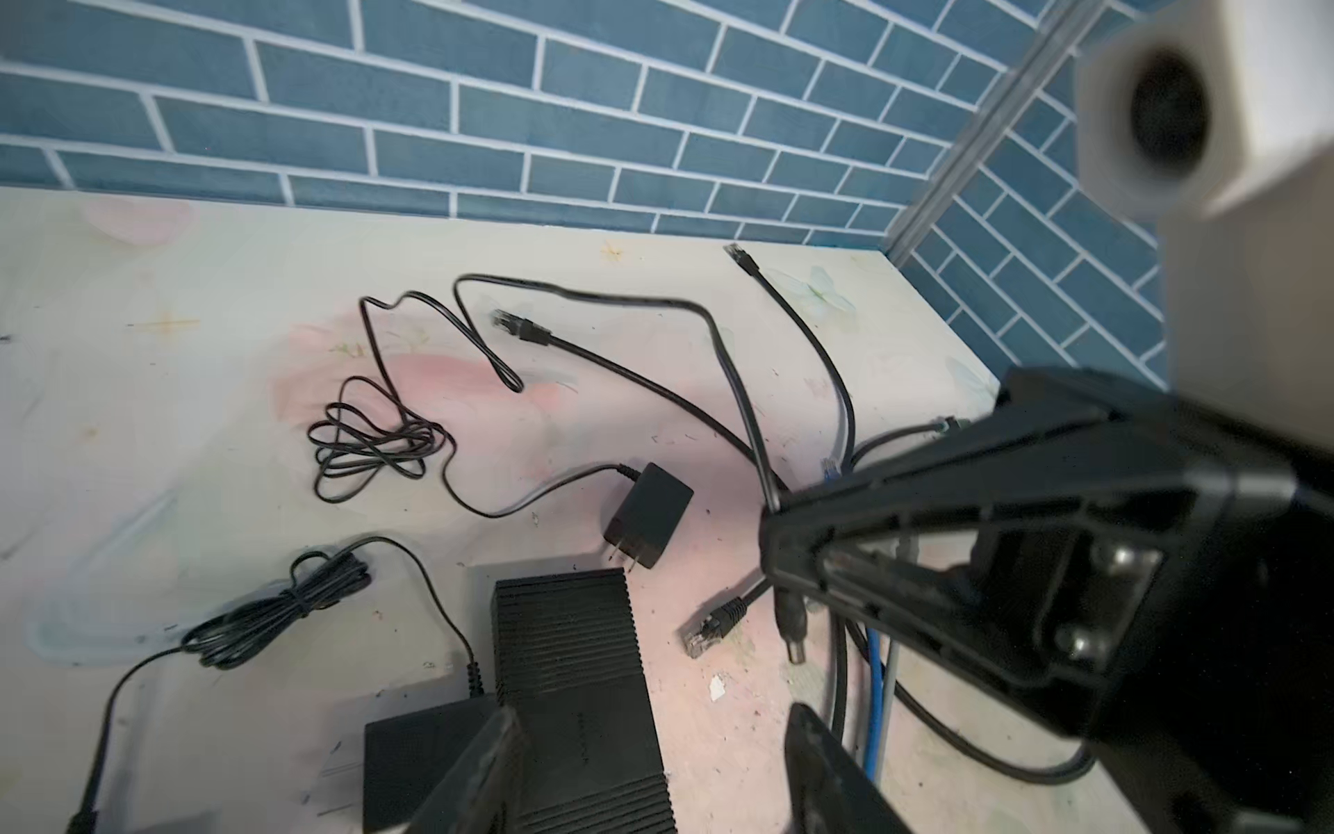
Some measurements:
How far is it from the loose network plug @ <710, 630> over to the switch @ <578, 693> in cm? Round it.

around 9 cm

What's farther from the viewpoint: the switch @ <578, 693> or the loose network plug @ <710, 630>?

the loose network plug

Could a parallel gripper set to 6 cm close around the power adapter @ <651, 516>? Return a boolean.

true

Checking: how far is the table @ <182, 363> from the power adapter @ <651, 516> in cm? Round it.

around 28 cm

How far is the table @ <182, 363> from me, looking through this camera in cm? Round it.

around 26 cm

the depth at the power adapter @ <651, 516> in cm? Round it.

around 28 cm

